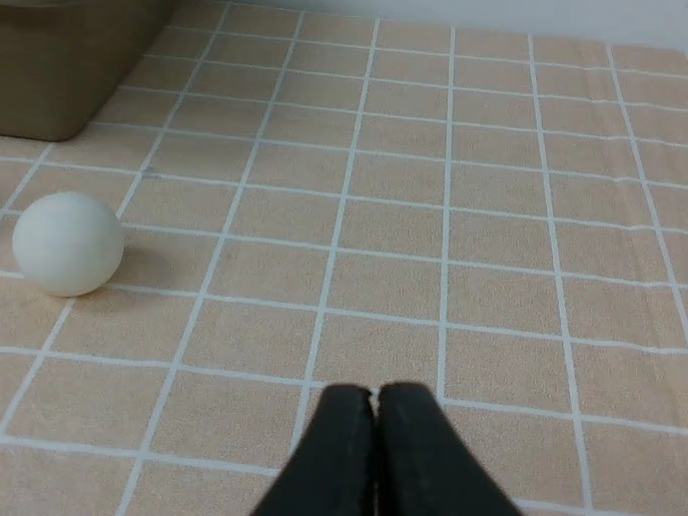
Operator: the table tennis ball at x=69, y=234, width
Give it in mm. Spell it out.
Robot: thirty-nine millimetres
